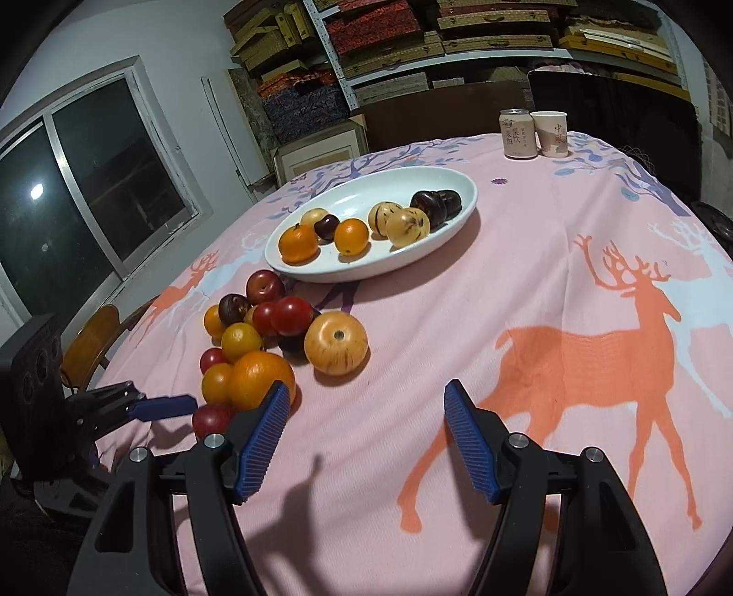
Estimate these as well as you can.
The drink can located at 517,133 lies at a distance from the white plate located at 367,265 of about forty-one centimetres.
Behind the white plate located at 367,265, at a greater camera distance, sits the paper cup located at 553,133, by twelve centimetres.
Pixel 484,374 lies at roughly fourteen centimetres from the camera.
Comparing how far pixel 415,525 and pixel 327,278 are from the camera, the farther is pixel 327,278.
The drink can located at 517,133 lies at roughly thirty-seven centimetres from the camera.
A string stretched from pixel 209,134 to the paper cup located at 553,133 would measure one hundred sixty-four centimetres.
Looking through the camera, pixel 384,451 is about fourteen centimetres away.
